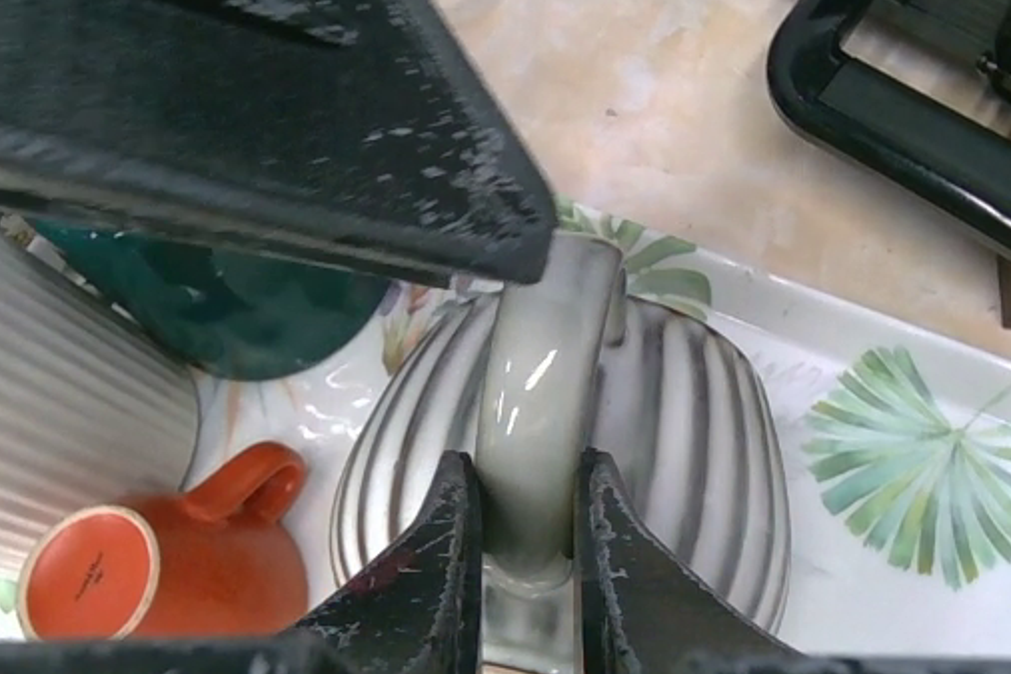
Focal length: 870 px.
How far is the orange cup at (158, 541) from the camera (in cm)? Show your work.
Real size ≈ 6.4 cm
Edges: (39, 543), (291, 539)
Size in pixels = √((291 - 39)² + (543 - 539)²) = 252 px
Distance from the camera = focal length × real size / size in pixels = 870 × 6.4 / 252 = 22.1 cm
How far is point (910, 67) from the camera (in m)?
0.307
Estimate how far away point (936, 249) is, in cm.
28.0
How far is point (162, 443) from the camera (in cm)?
26.4
